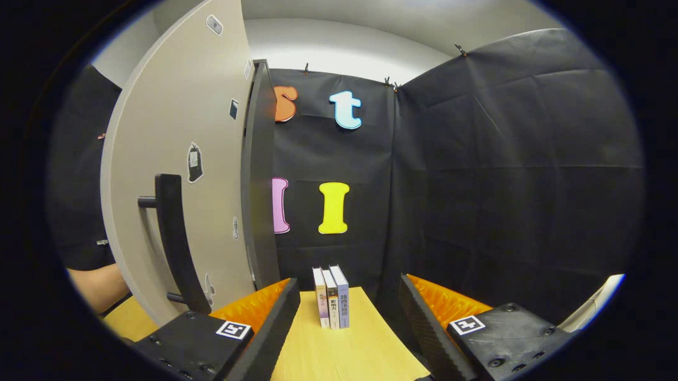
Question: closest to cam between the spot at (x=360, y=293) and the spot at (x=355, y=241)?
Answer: the spot at (x=360, y=293)

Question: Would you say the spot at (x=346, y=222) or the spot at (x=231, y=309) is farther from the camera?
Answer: the spot at (x=346, y=222)

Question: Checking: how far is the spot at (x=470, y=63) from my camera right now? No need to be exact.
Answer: about 55 cm

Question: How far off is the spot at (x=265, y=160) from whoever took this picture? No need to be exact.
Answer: about 56 cm

